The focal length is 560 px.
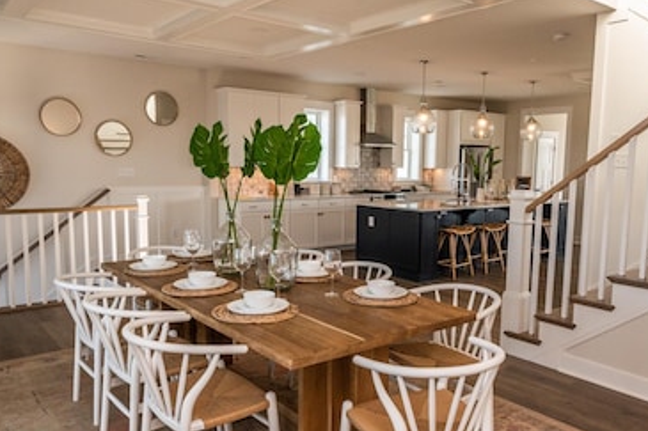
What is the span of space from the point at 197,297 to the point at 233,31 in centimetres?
338

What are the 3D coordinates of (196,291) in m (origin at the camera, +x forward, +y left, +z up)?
(2.77, 0.62, -0.37)

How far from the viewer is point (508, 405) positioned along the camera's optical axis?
10.3 feet

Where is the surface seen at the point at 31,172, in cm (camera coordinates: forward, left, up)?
(620, 311, 45)

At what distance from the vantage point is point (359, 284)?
3026 mm

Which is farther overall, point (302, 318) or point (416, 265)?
point (416, 265)

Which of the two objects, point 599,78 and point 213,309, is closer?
point 213,309

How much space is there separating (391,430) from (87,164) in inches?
220

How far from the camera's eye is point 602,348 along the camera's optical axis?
343cm

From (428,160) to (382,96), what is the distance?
1.46 metres

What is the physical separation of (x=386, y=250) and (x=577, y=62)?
3089mm

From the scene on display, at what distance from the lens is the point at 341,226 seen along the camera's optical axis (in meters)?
8.48

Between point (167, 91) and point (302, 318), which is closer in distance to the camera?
point (302, 318)

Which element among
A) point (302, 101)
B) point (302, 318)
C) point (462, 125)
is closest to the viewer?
point (302, 318)

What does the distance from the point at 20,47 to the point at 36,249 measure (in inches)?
83.9

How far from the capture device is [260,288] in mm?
2879

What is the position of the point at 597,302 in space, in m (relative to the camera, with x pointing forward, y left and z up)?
(3.42, -1.74, -0.55)

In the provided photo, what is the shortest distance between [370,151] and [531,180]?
9.87 ft

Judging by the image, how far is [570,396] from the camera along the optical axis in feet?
10.7

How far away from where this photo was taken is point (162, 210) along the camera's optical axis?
23.3ft

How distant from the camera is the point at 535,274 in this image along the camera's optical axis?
3829mm

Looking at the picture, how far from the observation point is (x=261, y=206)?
7616 mm

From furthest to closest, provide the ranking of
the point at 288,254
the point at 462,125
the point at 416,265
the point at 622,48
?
the point at 462,125
the point at 416,265
the point at 622,48
the point at 288,254
